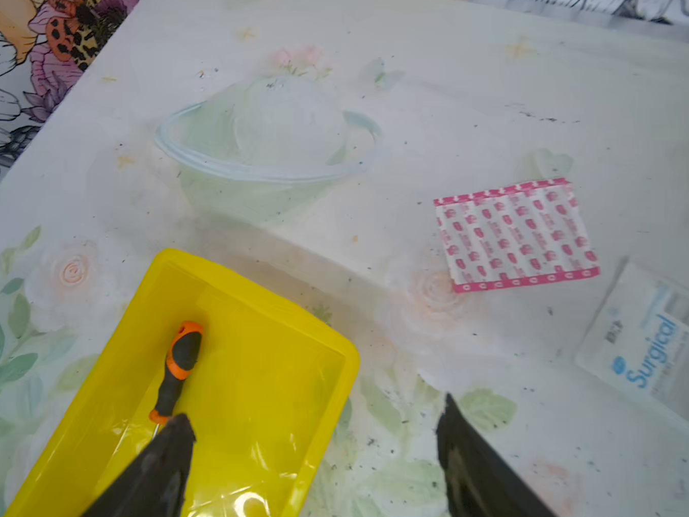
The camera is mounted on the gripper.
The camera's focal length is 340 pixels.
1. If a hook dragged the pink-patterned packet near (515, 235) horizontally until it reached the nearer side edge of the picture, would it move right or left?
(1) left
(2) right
(2)
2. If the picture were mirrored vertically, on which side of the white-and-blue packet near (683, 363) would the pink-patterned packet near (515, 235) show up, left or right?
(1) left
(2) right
(1)
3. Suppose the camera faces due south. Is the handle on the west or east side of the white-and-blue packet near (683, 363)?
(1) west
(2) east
(2)
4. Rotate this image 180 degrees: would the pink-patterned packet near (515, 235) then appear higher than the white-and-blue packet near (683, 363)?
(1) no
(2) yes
(1)
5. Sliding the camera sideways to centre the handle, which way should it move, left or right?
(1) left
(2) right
(1)
